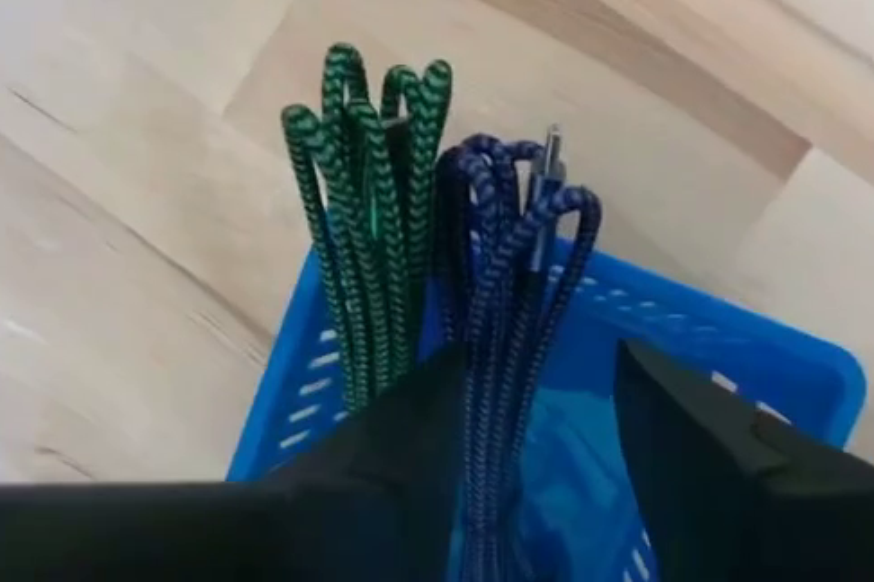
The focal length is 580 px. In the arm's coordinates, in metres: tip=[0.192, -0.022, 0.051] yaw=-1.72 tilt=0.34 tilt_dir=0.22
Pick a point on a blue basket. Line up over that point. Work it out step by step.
Blue basket: at (576, 548)
Where the gripper would land: (546, 360)
Offset right in the picture ≈ 0.007 m
Offset up in the picture ≈ -0.068 m
Picture right, in the arm's axes = (cos(yaw), sin(yaw)) = (cos(-1.72), sin(-1.72)) = (-0.149, -0.989)
Picture up, in the arm's axes = (-sin(yaw), cos(yaw)) = (0.989, -0.149)
Move = offset right × picture right + offset up × picture up = 0.007 × (-0.149, -0.989) + (-0.068) × (0.989, -0.149) = (-0.068, 0.003) m
New position = tip + move = (0.192, -0.022) + (-0.068, 0.003) = (0.124, -0.019) m
Distance to move = √((-0.068)² + 0.003²) = 0.068 m
Lined up already (within 0.02 m)? 0.068 ≥ 0.02, so no
